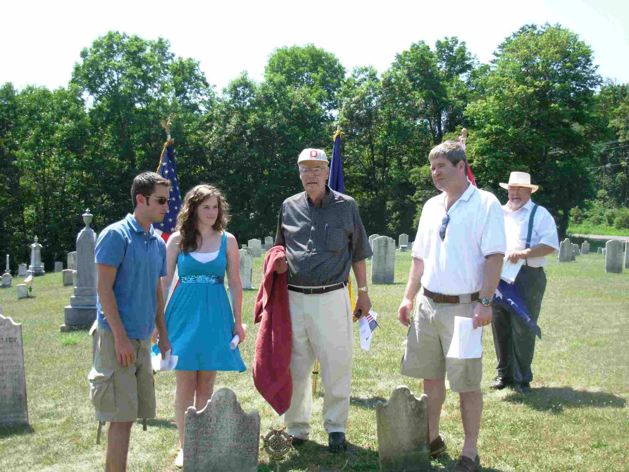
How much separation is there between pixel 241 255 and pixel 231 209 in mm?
23559

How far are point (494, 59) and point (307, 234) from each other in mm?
42074

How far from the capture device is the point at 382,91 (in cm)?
3788

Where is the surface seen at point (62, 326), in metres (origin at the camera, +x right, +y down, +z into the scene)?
(-4.88, 1.75, 11.27)

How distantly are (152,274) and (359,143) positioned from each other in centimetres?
3596

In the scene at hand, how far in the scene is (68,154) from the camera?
35781mm

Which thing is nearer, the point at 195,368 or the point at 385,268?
the point at 195,368

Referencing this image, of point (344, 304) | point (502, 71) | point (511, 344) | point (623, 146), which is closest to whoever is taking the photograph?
point (344, 304)

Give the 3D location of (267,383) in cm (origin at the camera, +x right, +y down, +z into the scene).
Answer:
(-36, 113, 448)

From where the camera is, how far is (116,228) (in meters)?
3.56

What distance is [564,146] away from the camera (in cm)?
3581

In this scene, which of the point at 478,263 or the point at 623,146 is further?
the point at 623,146

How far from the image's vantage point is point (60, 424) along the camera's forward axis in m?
5.50

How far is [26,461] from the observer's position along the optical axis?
4.55 meters

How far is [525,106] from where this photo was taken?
3531cm

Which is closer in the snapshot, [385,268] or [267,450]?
[267,450]

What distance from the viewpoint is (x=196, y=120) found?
37.8 metres

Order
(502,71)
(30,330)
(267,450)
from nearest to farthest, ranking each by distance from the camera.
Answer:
(267,450) < (30,330) < (502,71)

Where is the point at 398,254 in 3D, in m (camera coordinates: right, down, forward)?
(3.64, 0.82, 25.17)

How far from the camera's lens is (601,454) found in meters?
4.45

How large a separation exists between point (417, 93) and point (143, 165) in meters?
18.3

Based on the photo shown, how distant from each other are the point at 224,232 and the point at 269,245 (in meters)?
22.3

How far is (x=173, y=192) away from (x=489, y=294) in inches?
216
